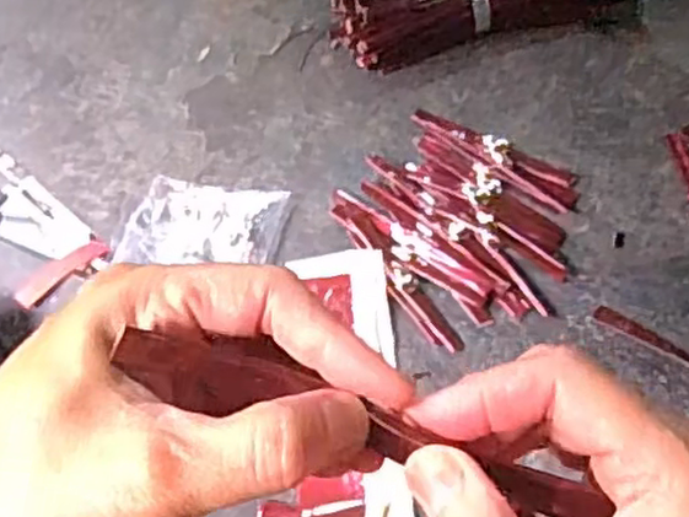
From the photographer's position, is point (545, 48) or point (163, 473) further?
point (545, 48)

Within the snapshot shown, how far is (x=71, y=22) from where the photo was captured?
81.0 centimetres

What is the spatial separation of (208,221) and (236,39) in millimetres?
193

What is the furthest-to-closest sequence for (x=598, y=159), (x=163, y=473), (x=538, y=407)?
(x=598, y=159), (x=538, y=407), (x=163, y=473)

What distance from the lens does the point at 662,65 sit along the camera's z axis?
728 millimetres

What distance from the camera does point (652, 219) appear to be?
66.5 cm

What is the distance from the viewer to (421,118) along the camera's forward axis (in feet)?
2.420

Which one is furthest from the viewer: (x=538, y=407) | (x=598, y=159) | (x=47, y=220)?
(x=47, y=220)

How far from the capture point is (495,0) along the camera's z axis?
0.740 m

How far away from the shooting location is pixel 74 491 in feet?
0.686

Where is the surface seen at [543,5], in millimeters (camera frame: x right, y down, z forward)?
(177, -225, 740)

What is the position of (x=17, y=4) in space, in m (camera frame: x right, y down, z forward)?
(-0.311, -0.244, 0.831)

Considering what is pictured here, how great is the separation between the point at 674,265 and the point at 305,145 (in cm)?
32.2

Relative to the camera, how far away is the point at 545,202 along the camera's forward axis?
0.679 meters

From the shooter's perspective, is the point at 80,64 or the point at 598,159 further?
the point at 80,64

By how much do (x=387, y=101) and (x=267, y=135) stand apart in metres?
0.110

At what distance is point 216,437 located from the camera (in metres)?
0.215

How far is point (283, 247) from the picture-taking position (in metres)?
0.697

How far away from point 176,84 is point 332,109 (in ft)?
0.478

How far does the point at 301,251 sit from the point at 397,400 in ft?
1.513

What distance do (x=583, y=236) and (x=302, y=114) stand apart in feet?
0.876

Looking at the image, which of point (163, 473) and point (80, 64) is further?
point (80, 64)

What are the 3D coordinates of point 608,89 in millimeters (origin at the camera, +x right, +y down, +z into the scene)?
(228, -146, 716)
